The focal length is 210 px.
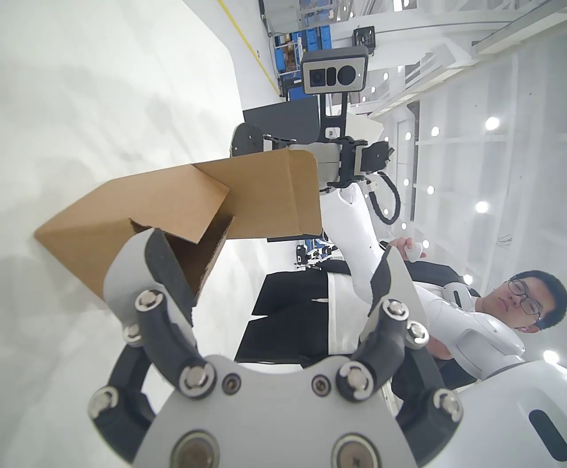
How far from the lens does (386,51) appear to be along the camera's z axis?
5.10 metres

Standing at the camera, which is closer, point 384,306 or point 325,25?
point 384,306

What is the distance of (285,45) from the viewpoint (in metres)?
5.17

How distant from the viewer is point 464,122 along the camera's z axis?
4560mm

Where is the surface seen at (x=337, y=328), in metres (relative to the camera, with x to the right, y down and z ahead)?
(0.210, 0.316, 0.722)

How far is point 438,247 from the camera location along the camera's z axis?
5.37m

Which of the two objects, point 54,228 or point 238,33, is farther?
point 238,33

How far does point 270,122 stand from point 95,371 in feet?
3.79

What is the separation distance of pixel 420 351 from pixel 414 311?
0.60 inches

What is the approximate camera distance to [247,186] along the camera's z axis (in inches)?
6.83

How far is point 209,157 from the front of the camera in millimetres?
363

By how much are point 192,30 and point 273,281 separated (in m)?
0.79

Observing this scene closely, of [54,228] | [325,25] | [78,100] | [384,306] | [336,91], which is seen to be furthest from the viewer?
[325,25]

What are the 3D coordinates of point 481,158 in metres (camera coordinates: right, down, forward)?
(4.397, -1.682, 4.240)

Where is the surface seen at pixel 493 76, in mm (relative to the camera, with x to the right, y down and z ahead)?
(4472, -3304, 3823)

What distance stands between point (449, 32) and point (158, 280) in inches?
296.78

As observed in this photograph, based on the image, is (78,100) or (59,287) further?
(78,100)

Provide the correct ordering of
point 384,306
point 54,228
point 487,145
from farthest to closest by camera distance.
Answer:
point 487,145 → point 54,228 → point 384,306

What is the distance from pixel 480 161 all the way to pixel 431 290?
18.037 feet

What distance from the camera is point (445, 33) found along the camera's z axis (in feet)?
14.31

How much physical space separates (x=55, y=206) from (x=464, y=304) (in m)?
0.97

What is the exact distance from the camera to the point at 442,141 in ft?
16.67

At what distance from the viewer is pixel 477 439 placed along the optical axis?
0.835 ft
